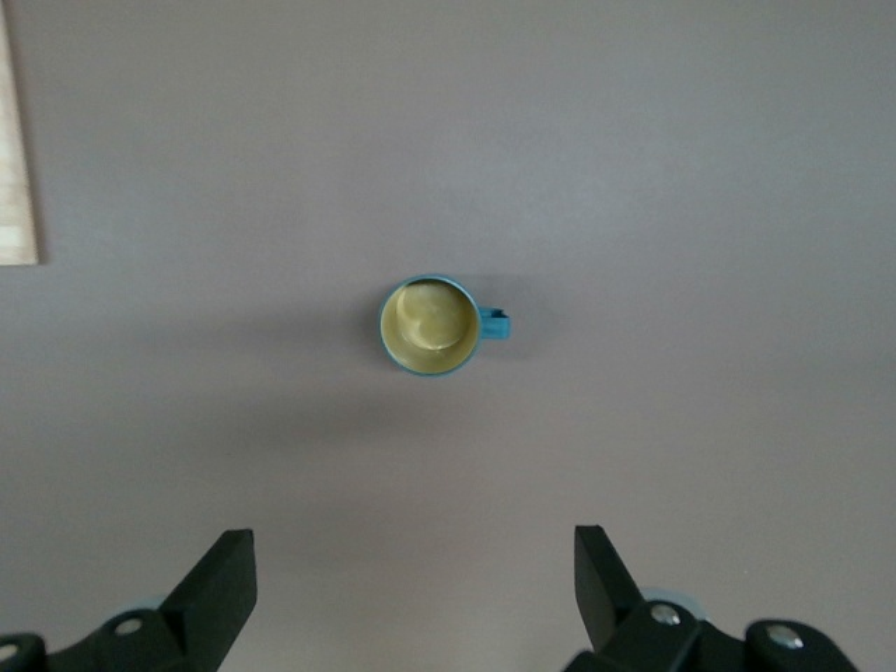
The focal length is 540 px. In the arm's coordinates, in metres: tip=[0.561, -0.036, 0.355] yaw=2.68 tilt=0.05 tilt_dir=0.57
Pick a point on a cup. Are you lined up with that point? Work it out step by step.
Cup: at (434, 325)
Where the gripper would land: (447, 338)
Error right in the picture ~ -0.012 m
Error up in the picture ~ 0.013 m
Picture right, in the arm's axes = (cos(yaw), sin(yaw)) = (cos(2.68), sin(2.68)) = (-0.895, 0.445)
Picture up, in the arm's axes = (-sin(yaw), cos(yaw)) = (-0.445, -0.895)
Move = error right * picture right + error up * picture up = -0.012 * (-0.895, 0.445) + 0.013 * (-0.445, -0.895) = (0.005, -0.017) m
New position = tip + move = (0.561, -0.036) + (0.005, -0.017) = (0.566, -0.053) m
Distance to move = sqrt(0.005**2 + (-0.017)**2) = 0.018 m
Lined up (within 0.02 m)? 0.018 < 0.02, so yes
